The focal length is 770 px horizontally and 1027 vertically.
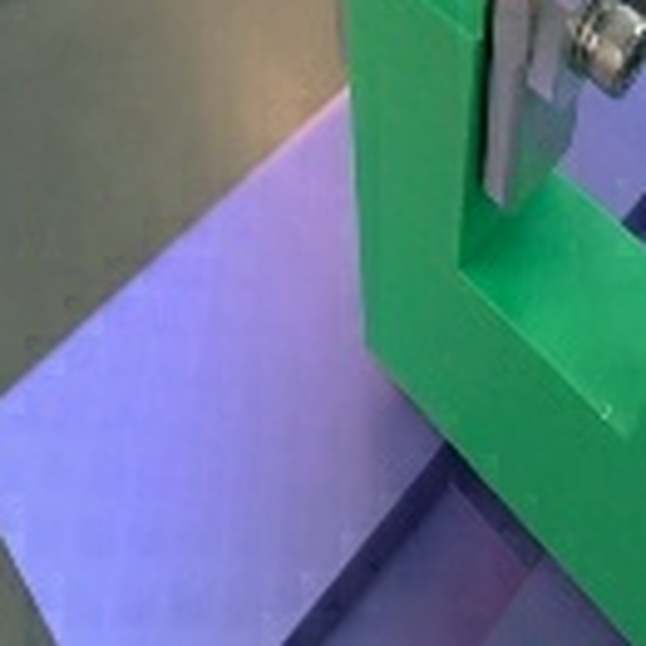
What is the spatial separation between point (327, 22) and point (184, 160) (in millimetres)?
89

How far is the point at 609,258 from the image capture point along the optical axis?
0.154 m

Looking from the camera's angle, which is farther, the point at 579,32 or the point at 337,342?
the point at 337,342

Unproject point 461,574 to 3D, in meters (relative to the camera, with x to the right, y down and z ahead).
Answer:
(0.038, 0.052, 0.212)

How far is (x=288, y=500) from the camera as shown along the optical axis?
20.6cm

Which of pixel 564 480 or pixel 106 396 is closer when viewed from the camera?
pixel 564 480

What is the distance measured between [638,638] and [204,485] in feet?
0.366

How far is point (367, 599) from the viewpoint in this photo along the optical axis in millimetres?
212

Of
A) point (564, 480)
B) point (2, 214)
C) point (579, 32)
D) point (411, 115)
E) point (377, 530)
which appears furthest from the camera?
point (2, 214)

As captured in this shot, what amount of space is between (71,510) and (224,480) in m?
0.040

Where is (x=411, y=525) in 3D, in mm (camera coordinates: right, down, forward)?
(25, 42, 216)

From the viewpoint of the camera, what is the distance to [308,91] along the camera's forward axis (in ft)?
1.152

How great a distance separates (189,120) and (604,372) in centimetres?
24.9

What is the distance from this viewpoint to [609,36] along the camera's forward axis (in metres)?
0.107

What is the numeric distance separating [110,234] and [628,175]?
0.205 metres

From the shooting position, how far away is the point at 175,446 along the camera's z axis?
217 millimetres

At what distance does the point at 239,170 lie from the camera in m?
0.334

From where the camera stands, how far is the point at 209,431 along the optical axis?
0.713ft

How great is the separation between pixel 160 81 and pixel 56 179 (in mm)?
58

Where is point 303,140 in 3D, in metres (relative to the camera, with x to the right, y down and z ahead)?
(-0.006, -0.047, 0.263)

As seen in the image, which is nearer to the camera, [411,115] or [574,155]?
[411,115]

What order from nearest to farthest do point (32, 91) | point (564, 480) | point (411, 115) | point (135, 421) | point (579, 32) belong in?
point (579, 32) < point (411, 115) < point (564, 480) < point (135, 421) < point (32, 91)

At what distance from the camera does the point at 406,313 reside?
0.181 metres
